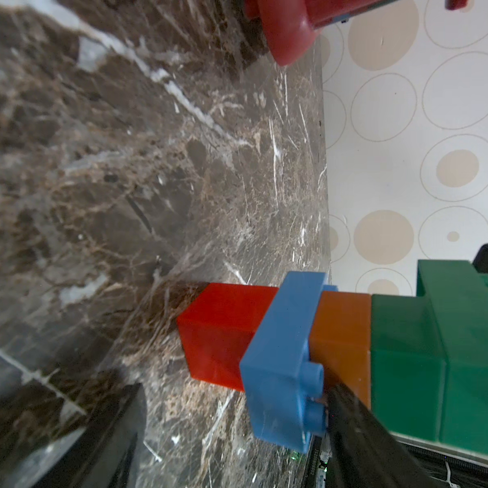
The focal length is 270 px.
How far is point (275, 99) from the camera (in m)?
0.244
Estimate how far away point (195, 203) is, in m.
0.136
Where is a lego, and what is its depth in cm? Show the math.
Pixel: (282, 378)
Edges: (240, 361), (311, 361)
Apparent size = 311 - 240 = 71 px
Actual size ≈ 2.3 cm
Distance = focal length · actual size / apparent size = 270 · 2.3 / 71 = 8.7 cm
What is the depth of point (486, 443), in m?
0.079
